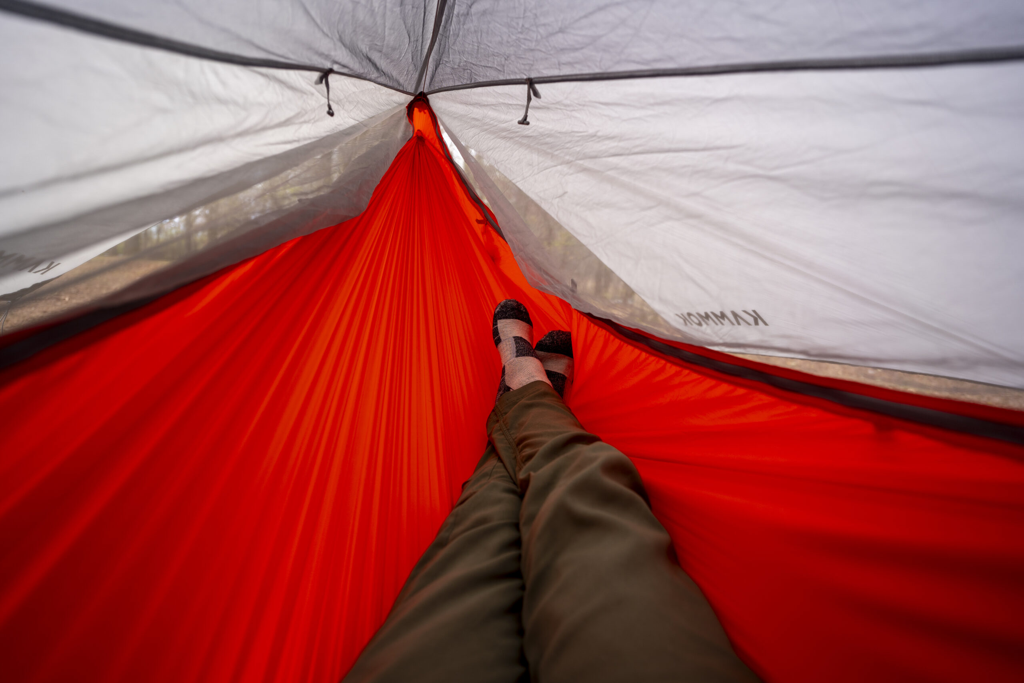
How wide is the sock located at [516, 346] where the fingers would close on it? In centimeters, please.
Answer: 8.1 cm
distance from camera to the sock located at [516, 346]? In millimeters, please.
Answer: About 1210 mm.
